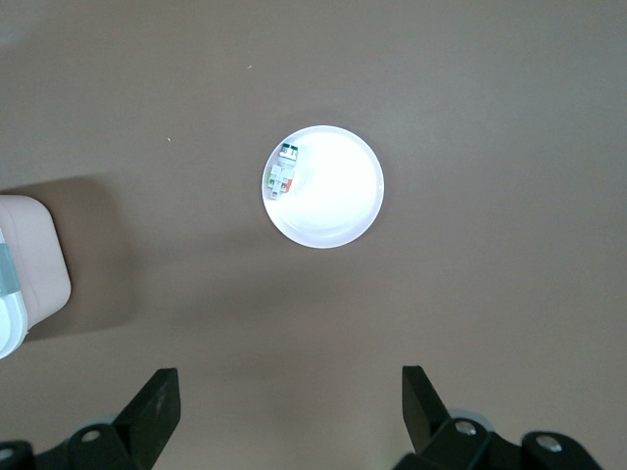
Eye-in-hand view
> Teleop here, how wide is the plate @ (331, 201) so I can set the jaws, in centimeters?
around 18.5 cm
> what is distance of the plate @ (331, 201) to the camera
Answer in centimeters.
around 59.4 cm
